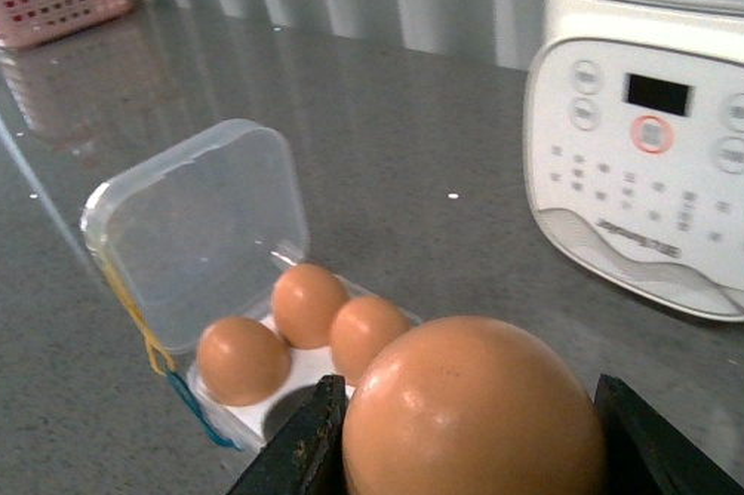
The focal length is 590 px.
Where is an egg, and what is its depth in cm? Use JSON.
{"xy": [476, 449], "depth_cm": 7.8}
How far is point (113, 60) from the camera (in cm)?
90.7
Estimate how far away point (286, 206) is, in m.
0.31
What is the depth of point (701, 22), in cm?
23.0
